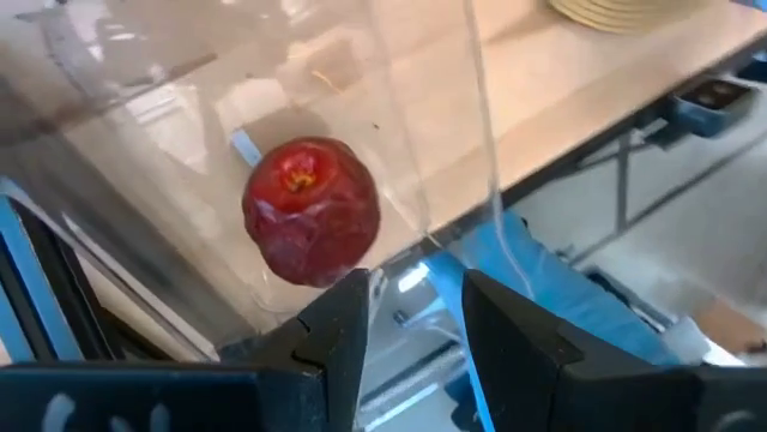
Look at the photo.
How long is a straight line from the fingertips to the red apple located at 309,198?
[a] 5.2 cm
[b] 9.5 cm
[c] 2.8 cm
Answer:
b
